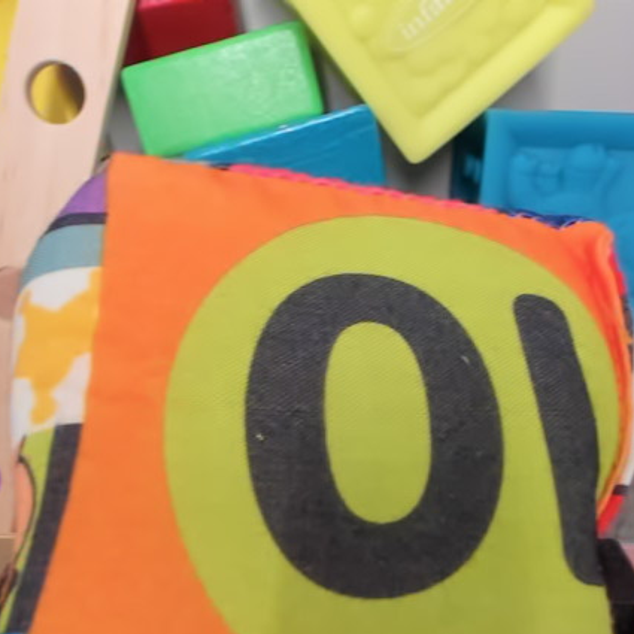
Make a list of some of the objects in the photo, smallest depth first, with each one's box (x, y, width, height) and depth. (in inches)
blue wooden block: [183, 106, 202, 79]; 6.9 in
yellow square toy block: [288, 0, 306, 163]; 7.0 in
green wooden block: [121, 22, 201, 135]; 7.2 in

